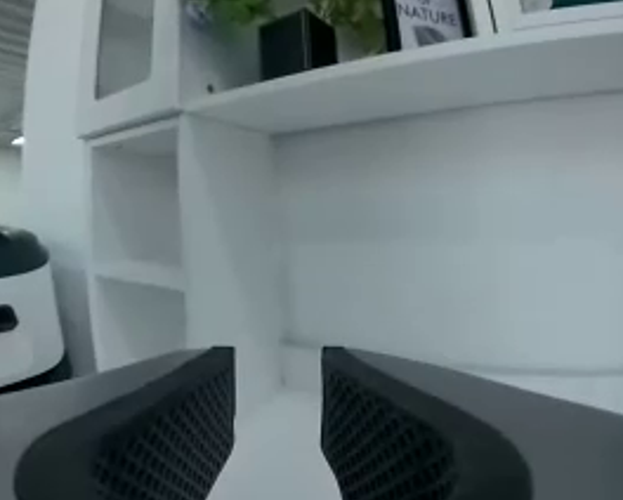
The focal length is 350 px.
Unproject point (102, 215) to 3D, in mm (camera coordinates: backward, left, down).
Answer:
(-640, 411, -54)

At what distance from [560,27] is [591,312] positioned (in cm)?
43.2

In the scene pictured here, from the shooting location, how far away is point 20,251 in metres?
0.83

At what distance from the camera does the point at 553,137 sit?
46.9cm

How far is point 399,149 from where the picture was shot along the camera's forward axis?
58.1cm

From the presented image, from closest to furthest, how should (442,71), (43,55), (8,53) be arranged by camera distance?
(442,71) → (43,55) → (8,53)

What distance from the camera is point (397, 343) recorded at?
2.096 feet

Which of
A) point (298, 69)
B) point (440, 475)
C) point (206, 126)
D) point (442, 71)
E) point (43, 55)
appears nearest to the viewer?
point (440, 475)

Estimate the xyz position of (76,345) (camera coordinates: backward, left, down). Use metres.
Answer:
(-1.243, 0.889, 0.406)

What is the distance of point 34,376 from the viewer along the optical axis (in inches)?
34.59

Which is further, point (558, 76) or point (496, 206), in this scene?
point (496, 206)

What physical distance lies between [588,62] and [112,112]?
69.9 centimetres

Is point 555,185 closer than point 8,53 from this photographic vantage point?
Yes

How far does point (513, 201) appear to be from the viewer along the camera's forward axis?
51.5cm

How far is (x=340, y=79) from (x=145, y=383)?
363 mm

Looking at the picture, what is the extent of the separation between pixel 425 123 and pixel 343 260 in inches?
11.16

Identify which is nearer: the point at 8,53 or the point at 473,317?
the point at 473,317

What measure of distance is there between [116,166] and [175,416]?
0.70 metres

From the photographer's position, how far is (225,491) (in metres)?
0.47

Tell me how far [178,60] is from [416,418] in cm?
52.6

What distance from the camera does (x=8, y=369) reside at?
2.581 feet

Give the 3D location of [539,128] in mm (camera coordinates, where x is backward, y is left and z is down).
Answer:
(-476, -353, -170)

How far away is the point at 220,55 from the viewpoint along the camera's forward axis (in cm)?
51.4
